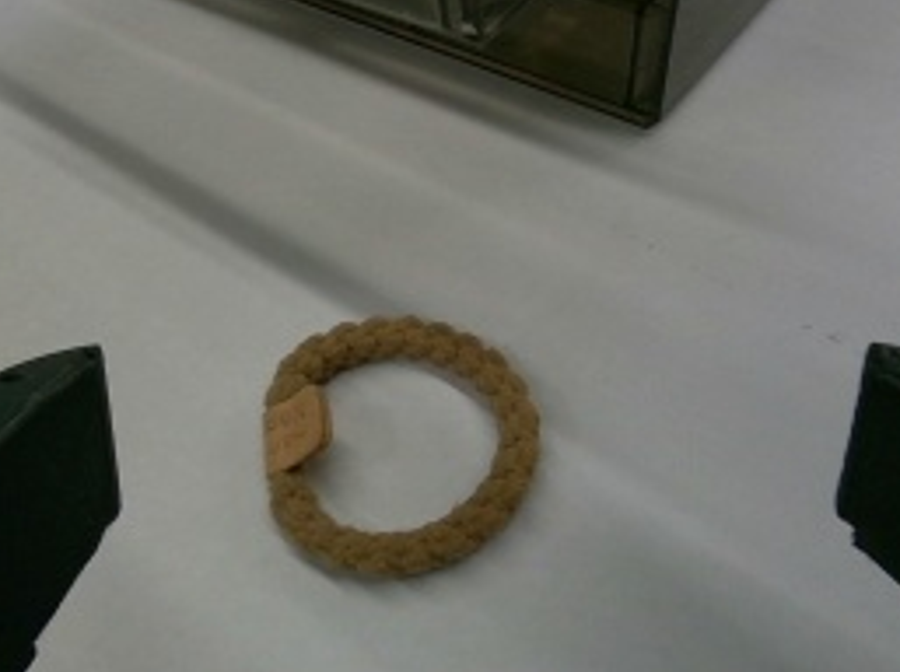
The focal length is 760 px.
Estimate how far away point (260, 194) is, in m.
0.203
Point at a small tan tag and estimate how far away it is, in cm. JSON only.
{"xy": [295, 428], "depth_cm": 14.6}
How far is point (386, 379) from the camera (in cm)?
16.2
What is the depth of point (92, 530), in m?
0.085
